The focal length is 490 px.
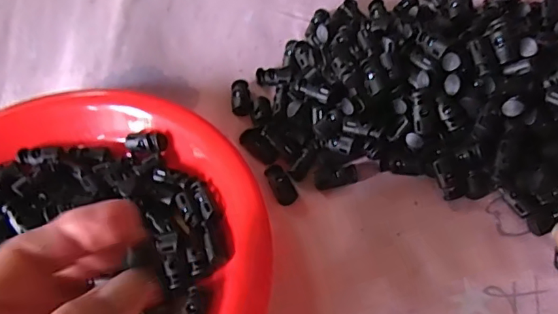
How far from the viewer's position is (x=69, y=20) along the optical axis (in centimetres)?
43.6

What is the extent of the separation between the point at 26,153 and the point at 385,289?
25.3cm

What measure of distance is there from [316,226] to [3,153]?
0.216 m

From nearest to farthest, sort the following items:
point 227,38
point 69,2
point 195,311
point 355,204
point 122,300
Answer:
point 122,300 → point 195,311 → point 355,204 → point 227,38 → point 69,2

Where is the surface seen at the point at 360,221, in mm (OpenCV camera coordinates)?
(51, 40, 294)

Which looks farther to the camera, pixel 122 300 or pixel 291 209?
pixel 291 209

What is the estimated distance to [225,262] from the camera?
0.936 ft

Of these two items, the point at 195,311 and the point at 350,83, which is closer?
the point at 195,311

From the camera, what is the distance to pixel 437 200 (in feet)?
0.965

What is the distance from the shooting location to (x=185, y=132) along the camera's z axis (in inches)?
12.82

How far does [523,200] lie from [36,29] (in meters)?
0.399

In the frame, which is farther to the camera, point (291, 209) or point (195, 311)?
point (291, 209)

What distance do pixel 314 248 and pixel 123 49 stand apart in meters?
0.230

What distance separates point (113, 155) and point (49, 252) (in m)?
0.148

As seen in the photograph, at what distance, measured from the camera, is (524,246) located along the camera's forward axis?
26.8 centimetres

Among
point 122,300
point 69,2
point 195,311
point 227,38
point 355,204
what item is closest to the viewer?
point 122,300

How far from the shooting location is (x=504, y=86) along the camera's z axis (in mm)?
277

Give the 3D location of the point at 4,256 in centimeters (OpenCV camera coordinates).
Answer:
(-10.1, 3.8, 19.4)

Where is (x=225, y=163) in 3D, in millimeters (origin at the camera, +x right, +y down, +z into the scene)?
(-31, 4, 305)

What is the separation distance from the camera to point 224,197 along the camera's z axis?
303mm

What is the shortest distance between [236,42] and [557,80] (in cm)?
23.7

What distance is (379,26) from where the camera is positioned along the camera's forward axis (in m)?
0.348

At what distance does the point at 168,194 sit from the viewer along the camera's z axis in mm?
315
